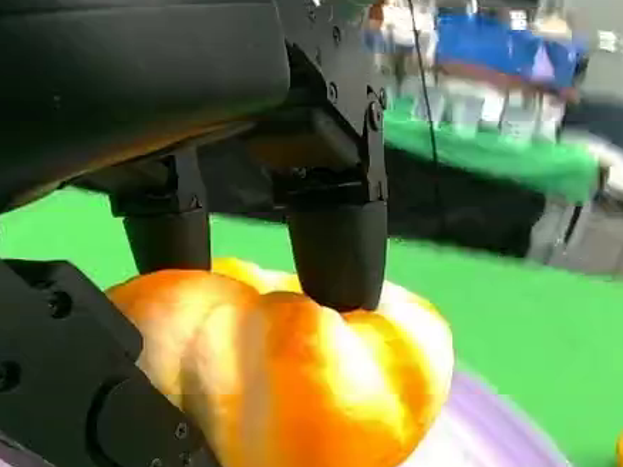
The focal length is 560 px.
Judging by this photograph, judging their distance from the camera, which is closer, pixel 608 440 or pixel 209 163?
pixel 608 440

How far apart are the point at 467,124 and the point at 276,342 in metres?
0.82

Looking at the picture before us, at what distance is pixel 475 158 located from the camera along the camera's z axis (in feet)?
2.78

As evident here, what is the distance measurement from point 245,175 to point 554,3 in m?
1.08

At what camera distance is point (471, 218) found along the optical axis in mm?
871

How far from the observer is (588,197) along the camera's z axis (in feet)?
2.88

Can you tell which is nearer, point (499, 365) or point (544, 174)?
point (499, 365)

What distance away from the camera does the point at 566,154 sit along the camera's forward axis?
86.1 cm

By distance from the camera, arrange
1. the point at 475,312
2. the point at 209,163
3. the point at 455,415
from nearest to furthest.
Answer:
the point at 455,415 → the point at 475,312 → the point at 209,163

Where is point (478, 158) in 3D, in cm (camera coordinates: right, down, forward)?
(24.8, -11.1, 84.6)

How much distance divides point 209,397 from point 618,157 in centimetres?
141.6

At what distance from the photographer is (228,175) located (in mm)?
816

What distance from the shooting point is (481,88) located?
93.1 centimetres

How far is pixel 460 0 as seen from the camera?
4.17 m

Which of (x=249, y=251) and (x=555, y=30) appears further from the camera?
(x=555, y=30)

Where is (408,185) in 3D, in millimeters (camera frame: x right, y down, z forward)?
(146, -71, 853)

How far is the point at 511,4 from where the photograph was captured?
4186 mm

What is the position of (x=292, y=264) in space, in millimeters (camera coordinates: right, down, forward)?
(-14, 22, 400)

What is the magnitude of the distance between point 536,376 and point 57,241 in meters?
0.29

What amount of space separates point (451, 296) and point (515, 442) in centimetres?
19.0

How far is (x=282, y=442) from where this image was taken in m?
0.12

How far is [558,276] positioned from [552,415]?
0.28m

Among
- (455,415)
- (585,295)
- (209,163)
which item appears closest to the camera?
(455,415)
